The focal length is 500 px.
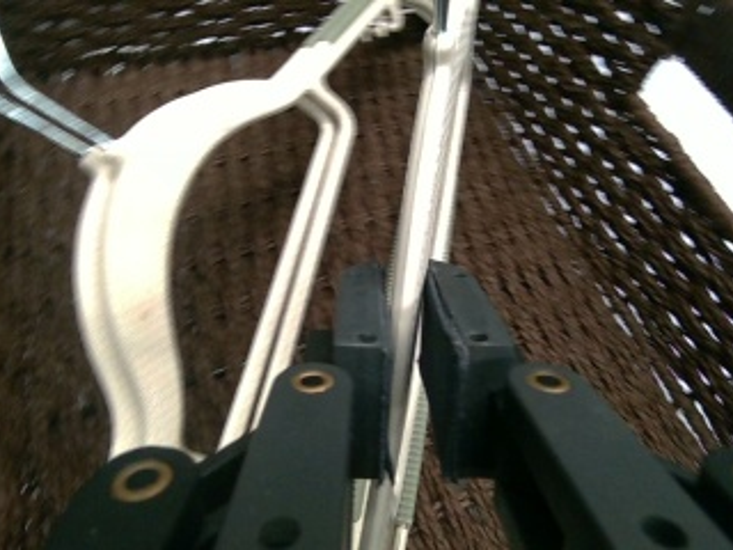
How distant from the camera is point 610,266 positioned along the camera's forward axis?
23.6 cm

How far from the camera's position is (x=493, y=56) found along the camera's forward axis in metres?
0.286

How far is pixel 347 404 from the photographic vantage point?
66mm

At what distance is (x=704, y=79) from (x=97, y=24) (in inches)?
10.44

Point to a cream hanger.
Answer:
(434,216)

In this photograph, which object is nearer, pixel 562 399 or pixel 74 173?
pixel 562 399

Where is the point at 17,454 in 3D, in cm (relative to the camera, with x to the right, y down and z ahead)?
(-12.1, 6.3, 16.7)

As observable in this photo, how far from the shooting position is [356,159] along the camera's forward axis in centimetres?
25.6

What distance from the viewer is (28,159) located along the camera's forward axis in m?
0.222

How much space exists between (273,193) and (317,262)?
0.141 ft

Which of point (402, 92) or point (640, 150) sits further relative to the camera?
point (402, 92)

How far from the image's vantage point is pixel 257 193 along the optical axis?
0.776 feet

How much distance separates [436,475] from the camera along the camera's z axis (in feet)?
0.623

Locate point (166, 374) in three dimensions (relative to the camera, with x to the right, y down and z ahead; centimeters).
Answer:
(-5.7, 2.8, 13.9)

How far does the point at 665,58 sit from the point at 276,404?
20.3cm

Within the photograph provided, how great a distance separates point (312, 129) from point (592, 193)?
142 millimetres

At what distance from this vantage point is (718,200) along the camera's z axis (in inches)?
7.30

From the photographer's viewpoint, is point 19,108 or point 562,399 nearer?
point 562,399
